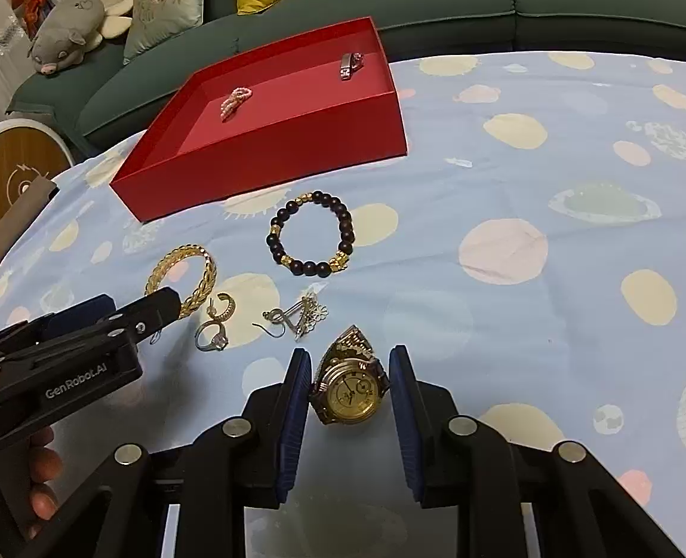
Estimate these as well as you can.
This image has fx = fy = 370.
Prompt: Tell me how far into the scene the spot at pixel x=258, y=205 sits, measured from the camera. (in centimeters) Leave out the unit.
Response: 25.5

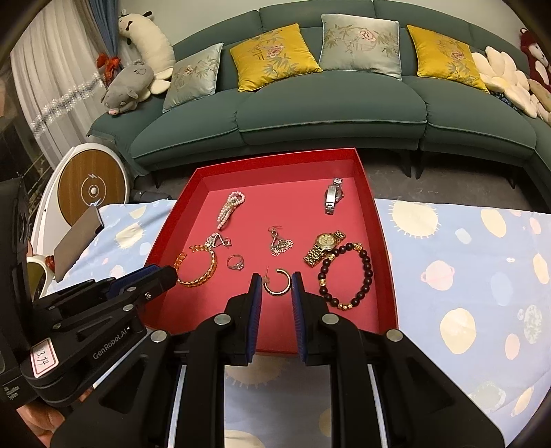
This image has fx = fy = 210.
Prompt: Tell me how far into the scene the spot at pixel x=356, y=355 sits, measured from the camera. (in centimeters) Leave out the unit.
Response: 5.5

